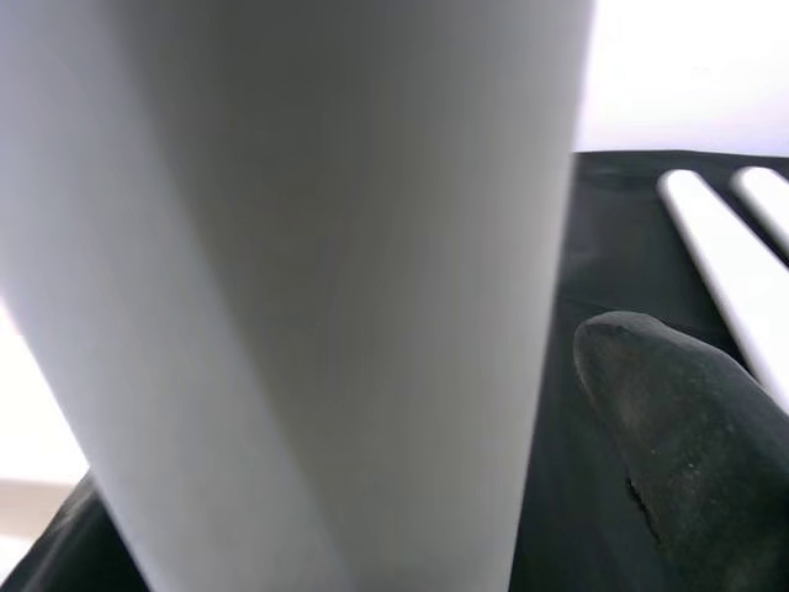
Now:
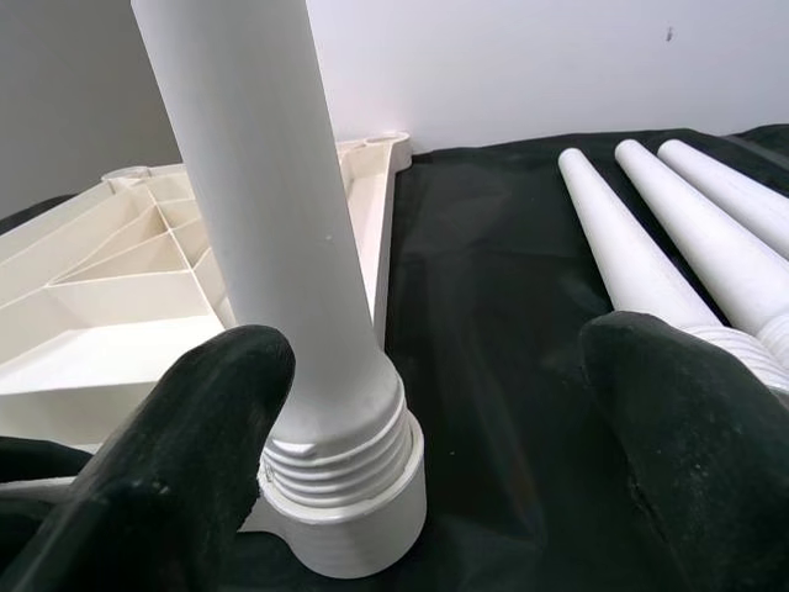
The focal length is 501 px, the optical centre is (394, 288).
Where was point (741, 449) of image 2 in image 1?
on the gripper
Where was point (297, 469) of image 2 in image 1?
out of view
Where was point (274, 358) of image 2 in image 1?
on the gripper
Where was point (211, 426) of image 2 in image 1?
on the gripper
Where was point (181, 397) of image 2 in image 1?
on the gripper
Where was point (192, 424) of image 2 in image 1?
on the gripper
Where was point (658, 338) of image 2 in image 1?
on the gripper
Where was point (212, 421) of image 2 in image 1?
on the gripper
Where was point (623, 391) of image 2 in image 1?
on the gripper
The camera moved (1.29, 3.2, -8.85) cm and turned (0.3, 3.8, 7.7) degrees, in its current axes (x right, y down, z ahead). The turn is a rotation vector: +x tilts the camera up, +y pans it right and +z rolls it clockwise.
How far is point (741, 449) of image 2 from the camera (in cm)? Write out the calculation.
Same point in image 1: it moves with the camera, so can't triangulate
Depth ≈ 6.0 cm
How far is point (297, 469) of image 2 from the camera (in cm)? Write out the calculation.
Same point in image 1: out of view, so can't triangulate
Depth ≈ 14.1 cm
